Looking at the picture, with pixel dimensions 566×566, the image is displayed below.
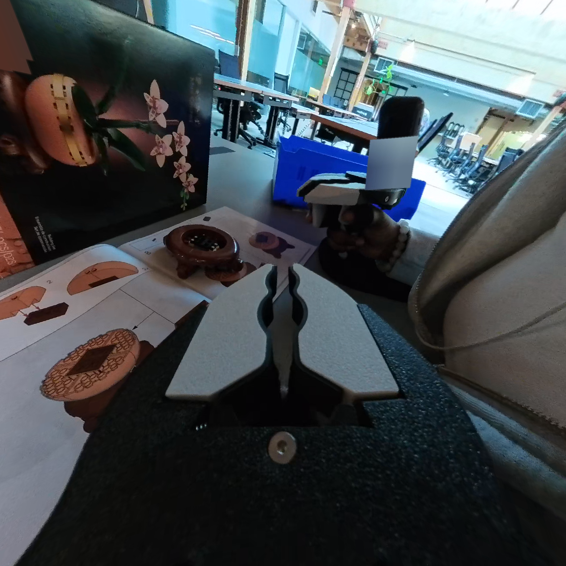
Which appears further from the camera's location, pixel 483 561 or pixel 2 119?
pixel 2 119

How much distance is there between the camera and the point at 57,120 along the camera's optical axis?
183 millimetres

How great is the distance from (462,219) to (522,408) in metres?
0.179

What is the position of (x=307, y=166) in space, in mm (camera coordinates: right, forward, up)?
(44, 418, 206)

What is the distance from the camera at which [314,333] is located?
8.3 centimetres

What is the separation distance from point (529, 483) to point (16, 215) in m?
0.376

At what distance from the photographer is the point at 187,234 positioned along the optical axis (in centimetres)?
27.1

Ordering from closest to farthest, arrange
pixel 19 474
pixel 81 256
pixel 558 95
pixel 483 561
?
pixel 483 561 → pixel 19 474 → pixel 81 256 → pixel 558 95

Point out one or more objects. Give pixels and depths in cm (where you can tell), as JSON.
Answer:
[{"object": "round brown brick-built stand", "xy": [202, 245], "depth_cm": 26.4}, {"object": "grey table", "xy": [238, 177], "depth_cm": 54.1}, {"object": "open instruction booklet", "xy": [92, 306], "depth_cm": 19.3}, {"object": "pale bead bracelet", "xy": [401, 242]}, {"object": "blue bin", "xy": [321, 168]}]

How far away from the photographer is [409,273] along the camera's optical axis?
0.307 meters

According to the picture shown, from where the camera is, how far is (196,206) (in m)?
0.378

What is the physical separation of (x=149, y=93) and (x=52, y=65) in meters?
0.081

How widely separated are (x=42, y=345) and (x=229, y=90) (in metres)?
3.237

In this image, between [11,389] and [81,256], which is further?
[81,256]

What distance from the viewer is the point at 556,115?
4622 mm

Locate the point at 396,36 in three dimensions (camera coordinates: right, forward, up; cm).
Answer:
(231.1, 481.6, 500.7)

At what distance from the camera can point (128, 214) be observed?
0.275 metres

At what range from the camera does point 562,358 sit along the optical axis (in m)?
0.136
